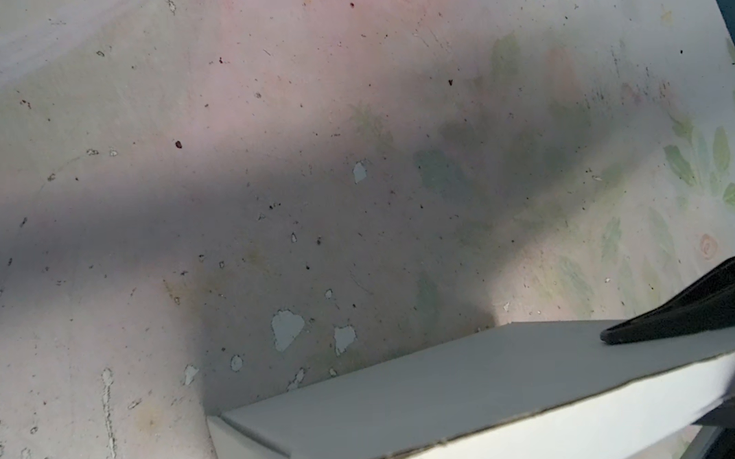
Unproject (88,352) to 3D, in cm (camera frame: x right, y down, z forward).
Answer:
(-12.8, 5.3, 19.7)

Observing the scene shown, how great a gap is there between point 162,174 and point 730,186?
0.56 metres

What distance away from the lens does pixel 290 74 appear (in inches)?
10.90

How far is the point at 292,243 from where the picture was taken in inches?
10.19

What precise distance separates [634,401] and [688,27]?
20.80 inches

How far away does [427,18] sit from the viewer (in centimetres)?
34.5

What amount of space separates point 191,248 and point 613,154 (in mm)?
370

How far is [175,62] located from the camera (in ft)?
0.79

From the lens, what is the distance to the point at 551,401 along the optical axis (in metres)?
0.14

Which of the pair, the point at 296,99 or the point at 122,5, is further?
the point at 296,99

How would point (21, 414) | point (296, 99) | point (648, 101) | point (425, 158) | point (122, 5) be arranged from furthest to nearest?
point (648, 101) → point (425, 158) → point (296, 99) → point (122, 5) → point (21, 414)

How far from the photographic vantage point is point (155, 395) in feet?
0.69

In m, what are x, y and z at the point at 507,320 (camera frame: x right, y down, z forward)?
(0.094, 0.060, 0.333)

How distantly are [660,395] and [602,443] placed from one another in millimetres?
29

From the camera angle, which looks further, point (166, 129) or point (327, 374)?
point (327, 374)

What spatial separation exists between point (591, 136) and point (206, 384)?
1.192 feet

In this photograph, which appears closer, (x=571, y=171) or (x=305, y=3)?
(x=305, y=3)

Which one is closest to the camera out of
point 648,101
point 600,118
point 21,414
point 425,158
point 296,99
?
point 21,414

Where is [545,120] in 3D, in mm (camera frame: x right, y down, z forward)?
(140, -81, 392)

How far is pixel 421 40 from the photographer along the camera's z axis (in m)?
0.34

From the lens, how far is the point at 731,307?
19.2 centimetres

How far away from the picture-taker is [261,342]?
9.44 inches

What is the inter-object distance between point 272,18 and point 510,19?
0.689 feet
